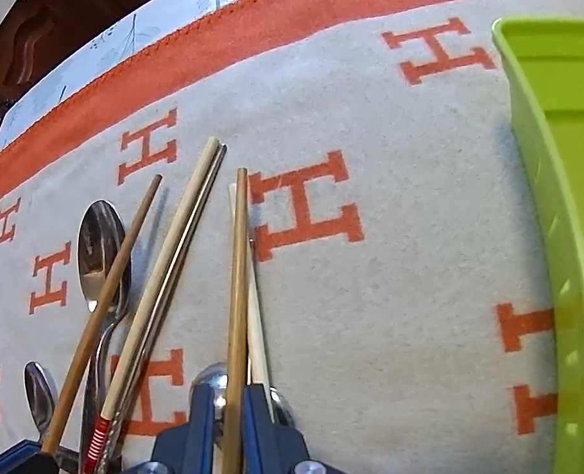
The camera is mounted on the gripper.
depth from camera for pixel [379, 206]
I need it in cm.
~15 centimeters
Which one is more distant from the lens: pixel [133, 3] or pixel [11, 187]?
Pixel [133, 3]
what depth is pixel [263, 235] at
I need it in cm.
~17 centimeters
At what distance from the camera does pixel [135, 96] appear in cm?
~26 centimeters
